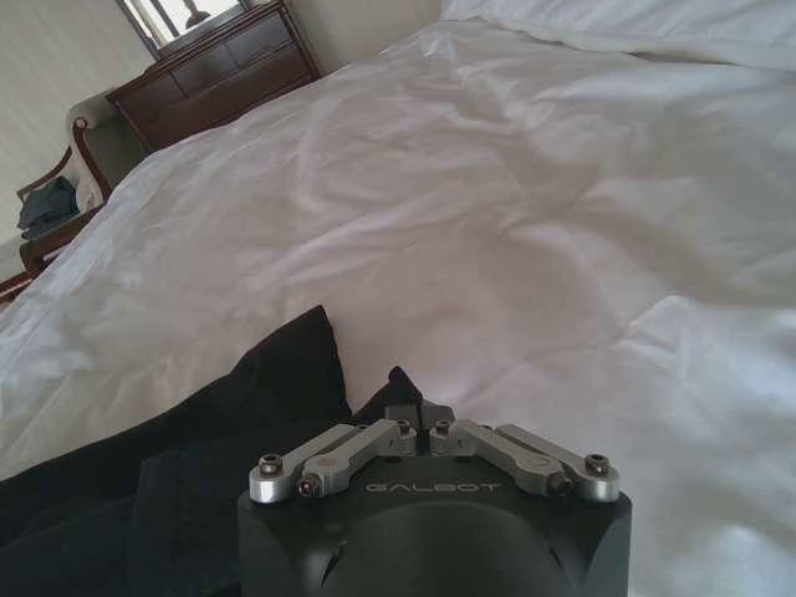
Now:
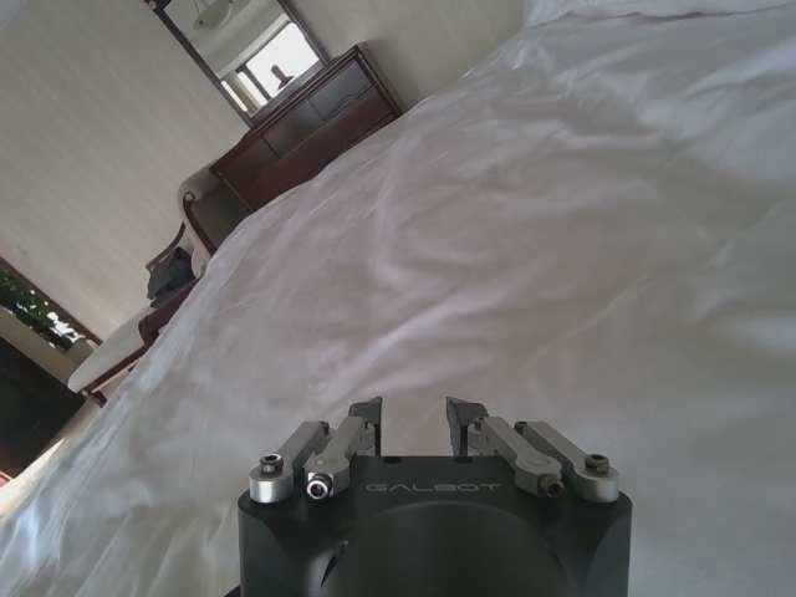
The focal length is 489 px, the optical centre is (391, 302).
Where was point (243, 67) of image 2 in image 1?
out of view
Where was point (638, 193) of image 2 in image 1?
[491, 160]
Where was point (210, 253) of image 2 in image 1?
[104, 185]
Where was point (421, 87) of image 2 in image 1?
[340, 54]
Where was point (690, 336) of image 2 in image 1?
[495, 234]
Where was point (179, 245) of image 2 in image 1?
[62, 174]
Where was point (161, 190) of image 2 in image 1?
[43, 111]
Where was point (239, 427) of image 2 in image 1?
[175, 309]
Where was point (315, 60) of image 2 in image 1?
[235, 3]
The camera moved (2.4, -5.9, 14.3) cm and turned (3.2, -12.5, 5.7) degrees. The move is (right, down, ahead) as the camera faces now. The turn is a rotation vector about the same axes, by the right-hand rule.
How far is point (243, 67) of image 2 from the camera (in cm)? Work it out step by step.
In image 1: out of view, so can't triangulate
Depth by eye ≈ 304.6 cm
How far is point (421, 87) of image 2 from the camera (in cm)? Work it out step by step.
In image 1: (340, 54)
Lens distortion: small
Without the rotation = (340, 54) rotated by (-3.2, 12.5, -5.7) degrees = (424, 89)
Parallax in x = 424 − 421 = 3 px, too small to triangulate
Depth by eye ≈ 310.5 cm
